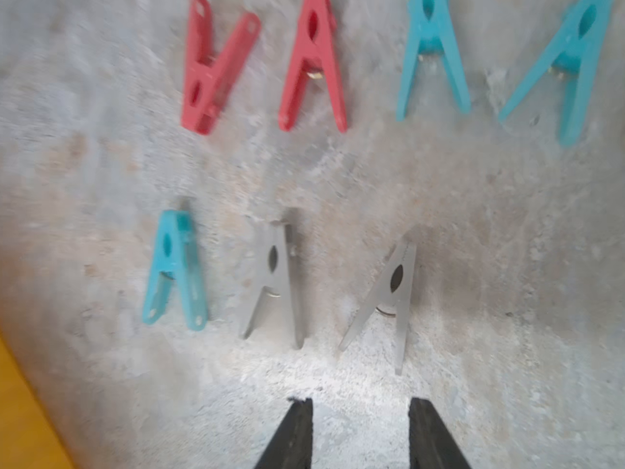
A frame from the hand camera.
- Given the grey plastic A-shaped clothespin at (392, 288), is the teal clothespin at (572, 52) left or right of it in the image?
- Right.
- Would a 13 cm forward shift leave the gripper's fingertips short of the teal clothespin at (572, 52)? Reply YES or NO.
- NO.
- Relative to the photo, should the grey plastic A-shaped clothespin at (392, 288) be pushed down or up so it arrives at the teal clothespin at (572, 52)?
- Up.
